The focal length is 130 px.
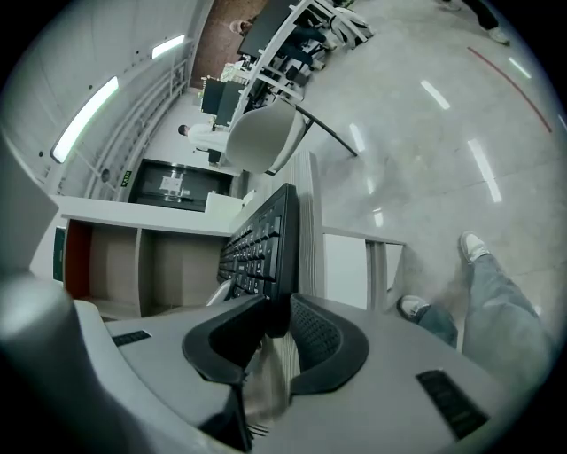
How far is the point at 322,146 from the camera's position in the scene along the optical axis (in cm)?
108.8

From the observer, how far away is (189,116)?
2.419 m

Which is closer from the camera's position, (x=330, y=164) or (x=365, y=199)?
(x=365, y=199)

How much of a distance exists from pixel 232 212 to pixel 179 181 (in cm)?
244.5

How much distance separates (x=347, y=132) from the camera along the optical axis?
2.824ft

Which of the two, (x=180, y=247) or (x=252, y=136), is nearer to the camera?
(x=180, y=247)

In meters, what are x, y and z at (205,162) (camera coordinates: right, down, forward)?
(-1.797, -1.483, 2.657)

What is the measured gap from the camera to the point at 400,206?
58.6 cm

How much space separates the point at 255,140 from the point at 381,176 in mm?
738

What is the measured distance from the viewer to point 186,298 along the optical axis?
15.28 inches

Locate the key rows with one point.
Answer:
(260, 245)

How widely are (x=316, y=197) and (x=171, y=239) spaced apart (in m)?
0.501

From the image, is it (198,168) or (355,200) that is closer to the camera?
(355,200)

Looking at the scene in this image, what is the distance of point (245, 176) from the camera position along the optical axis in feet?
9.740

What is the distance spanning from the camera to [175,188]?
2.353 metres

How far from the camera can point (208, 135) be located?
1627mm

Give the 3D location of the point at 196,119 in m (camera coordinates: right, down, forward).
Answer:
(-2.231, -2.768, 2.516)

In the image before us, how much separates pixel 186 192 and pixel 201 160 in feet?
2.693
